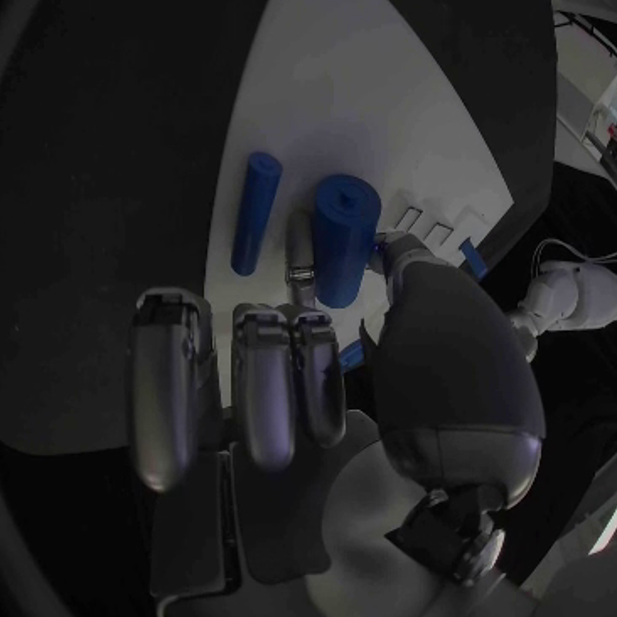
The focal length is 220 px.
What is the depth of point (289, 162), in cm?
9.7
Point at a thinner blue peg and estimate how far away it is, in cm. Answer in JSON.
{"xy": [255, 211], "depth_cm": 8.8}
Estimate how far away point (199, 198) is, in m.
0.088
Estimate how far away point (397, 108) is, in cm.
10.0
